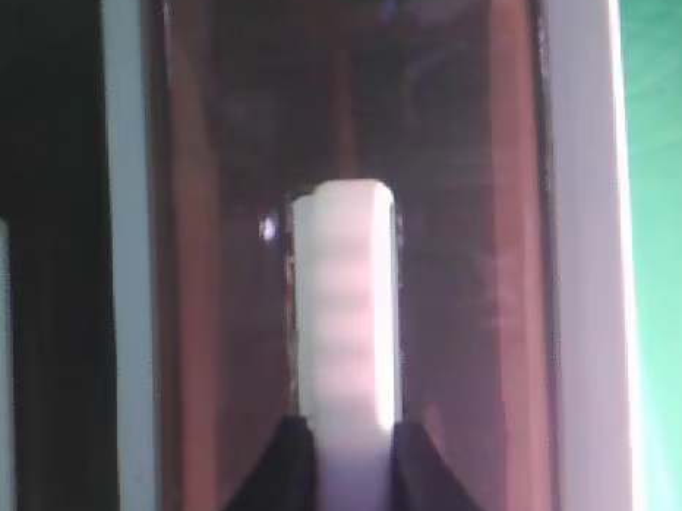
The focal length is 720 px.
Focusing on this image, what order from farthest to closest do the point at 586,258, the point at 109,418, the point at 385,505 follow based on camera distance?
the point at 109,418, the point at 586,258, the point at 385,505

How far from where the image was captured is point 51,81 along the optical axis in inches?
6.26

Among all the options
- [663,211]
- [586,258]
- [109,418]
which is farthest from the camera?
[663,211]

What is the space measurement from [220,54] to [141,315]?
56 millimetres

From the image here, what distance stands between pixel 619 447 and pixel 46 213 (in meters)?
0.126

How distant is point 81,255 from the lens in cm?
15.6

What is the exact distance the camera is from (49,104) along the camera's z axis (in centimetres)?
15.9

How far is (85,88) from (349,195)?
79 millimetres

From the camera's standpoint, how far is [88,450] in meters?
0.155

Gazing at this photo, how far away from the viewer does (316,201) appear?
10.9 cm

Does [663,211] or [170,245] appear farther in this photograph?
[663,211]

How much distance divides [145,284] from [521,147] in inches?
3.16

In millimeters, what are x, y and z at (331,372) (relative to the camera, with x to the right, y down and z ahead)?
(-1, 17, 105)

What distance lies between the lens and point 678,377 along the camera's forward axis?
34.2 cm

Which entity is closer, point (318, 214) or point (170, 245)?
point (318, 214)

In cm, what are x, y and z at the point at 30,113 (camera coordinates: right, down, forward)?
(-6.8, -3.1, 16.0)

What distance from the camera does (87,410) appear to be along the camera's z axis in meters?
0.155

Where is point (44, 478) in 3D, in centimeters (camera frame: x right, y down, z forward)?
(-6.4, 4.8, 15.7)

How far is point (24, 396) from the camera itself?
0.158 meters

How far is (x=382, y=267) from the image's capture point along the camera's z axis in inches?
4.25

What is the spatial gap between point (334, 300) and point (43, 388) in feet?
0.275

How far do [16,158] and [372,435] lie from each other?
0.106 meters

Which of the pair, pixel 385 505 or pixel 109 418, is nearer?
pixel 385 505
